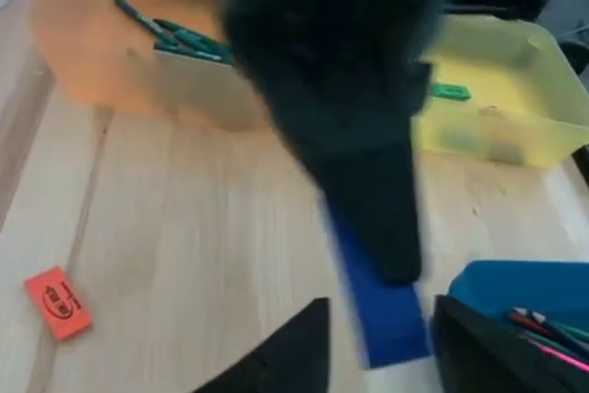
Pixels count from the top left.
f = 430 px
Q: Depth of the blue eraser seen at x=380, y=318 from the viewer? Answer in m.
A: ~0.110 metres.
